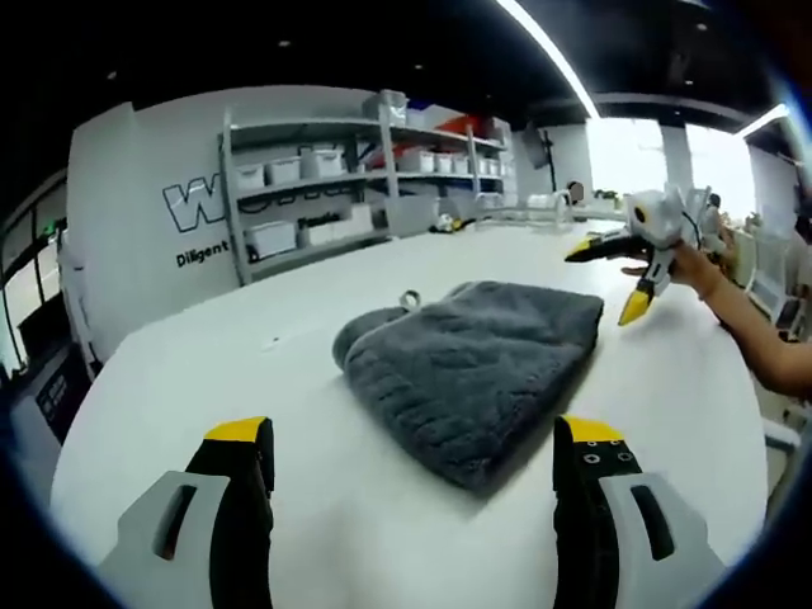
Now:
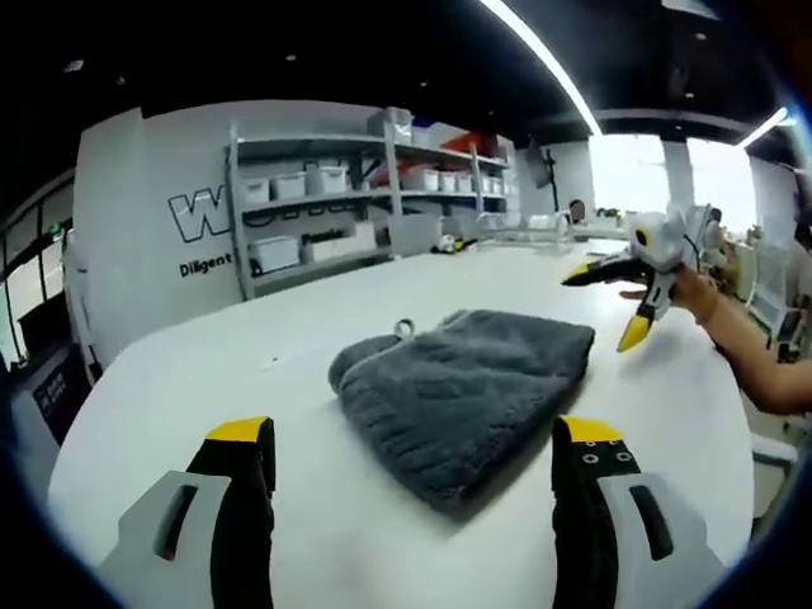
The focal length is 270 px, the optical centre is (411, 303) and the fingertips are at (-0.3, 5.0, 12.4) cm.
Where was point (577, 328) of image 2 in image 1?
[586, 298]
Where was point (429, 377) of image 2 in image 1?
[442, 346]
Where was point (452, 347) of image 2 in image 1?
[462, 317]
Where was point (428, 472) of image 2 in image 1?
[448, 444]
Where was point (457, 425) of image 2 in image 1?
[473, 396]
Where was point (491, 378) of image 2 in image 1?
[505, 347]
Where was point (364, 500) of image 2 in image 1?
[375, 480]
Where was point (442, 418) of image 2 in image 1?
[457, 388]
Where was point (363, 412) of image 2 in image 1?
[373, 385]
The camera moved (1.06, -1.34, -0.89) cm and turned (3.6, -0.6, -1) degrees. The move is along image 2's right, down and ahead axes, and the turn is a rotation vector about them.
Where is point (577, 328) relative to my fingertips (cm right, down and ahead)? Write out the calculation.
Same point in image 1: (586, 298)
Lens distortion: too large to triangulate
Depth: about 25.3 cm
Right of the camera: about 18.0 cm
Down from the camera: about 2.7 cm
From the fingertips = (right, down, depth) - fingertips = (18.0, 2.7, 25.3) - (-0.3, 5.0, 12.4) = (18.3, -2.3, 12.9) cm
Would closing now pinch that exact spot? no
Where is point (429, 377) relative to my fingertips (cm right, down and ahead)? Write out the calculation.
Same point in image 1: (442, 346)
Lens distortion: small
Without the rotation = (442, 346) rotated by (-3.6, 0.6, 1) degrees = (444, 364)
Shift in x = 444 - 429 = 15 px
Pixels from centre = 444 - 411 = 33 px
Depth = (focal length * move right - pixels from centre * move ahead) / shift = (270 * 1.06 - 33 * (-0.89)) / 15 = (286.2 - (-29.37)) / 15 = 315.57 / 15 = 21.0 cm
Right of the camera = (x - centre x) * depth / focal length = (429 - 411) * 21.0 / 270 = 1.4 cm
Down from the camera = (y - centre y) * depth / focal length = (377 - 303) * 21.0 / 270 = 5.8 cm
From the fingertips = (right, down, depth) - fingertips = (1.4, 5.8, 21.0) - (-0.3, 5.0, 12.4) = (1.7, 0.8, 8.6) cm
Would closing now pinch that exact spot? no
